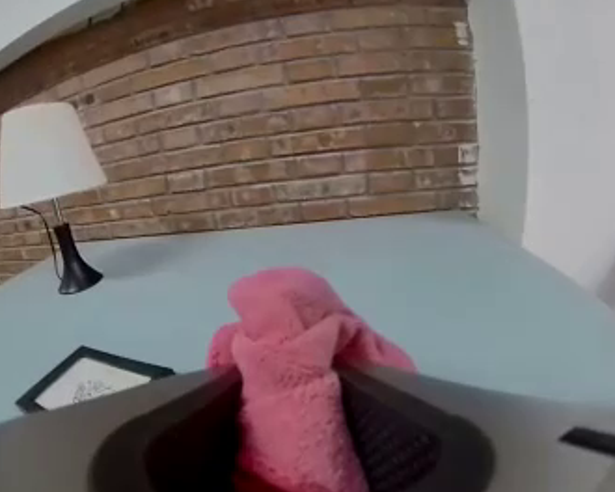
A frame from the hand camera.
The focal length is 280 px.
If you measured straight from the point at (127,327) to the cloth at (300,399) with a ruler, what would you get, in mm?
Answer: 363 millimetres.
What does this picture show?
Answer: A gripper holds a pink cloth over a light blue surface, with a lamp and a black-framed picture on it and a brick wall behind.
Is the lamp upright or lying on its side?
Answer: Upright
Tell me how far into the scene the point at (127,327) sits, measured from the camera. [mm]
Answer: 343 millimetres.
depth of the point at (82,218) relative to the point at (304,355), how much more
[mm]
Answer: 635 millimetres.
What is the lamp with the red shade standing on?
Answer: The lampshade is white, not red, and the lamp stands on the light blue surface.
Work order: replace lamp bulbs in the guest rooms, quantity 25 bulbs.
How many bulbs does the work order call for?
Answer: The work order calls for 25 bulbs.
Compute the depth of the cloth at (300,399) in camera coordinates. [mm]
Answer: 88 millimetres.
